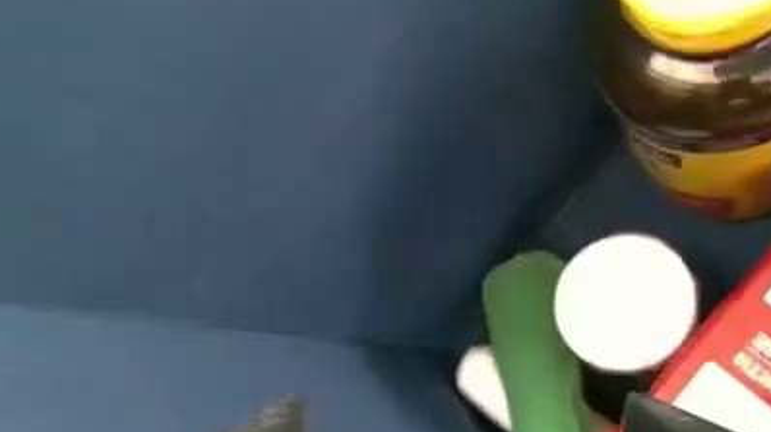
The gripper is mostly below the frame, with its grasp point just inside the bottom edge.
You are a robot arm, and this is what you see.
<question>The amber bottle near (715, 66) — how far ahead of the fingertips along the approach axis in cm?</question>
<answer>Around 7.0 cm forward.</answer>
<question>How far is the green roll near (535, 394) from my fingertips in cm?</question>
<answer>The gap is 11.8 cm.</answer>
<question>How far do I shift left or right to line up with the amber bottle near (715, 66) in cm?</question>
<answer>Should be 6.4 cm right.</answer>
